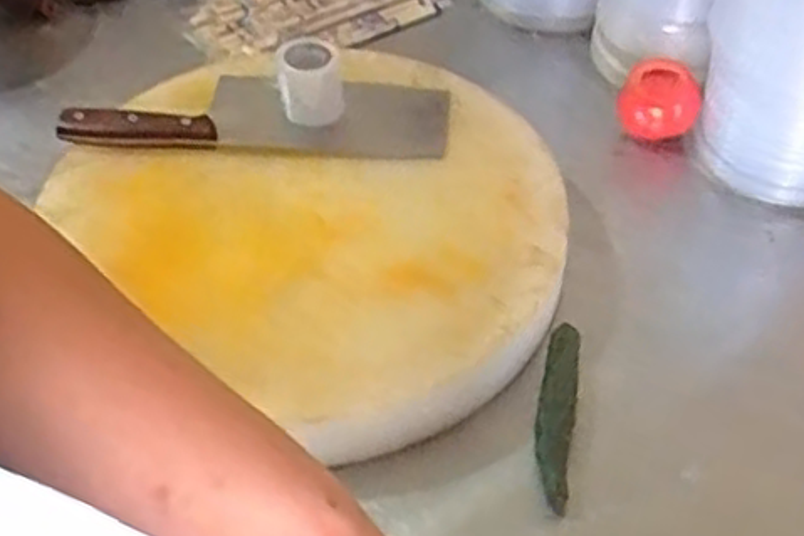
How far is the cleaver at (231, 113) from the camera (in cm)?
82.6
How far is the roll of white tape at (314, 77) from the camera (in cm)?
81.3
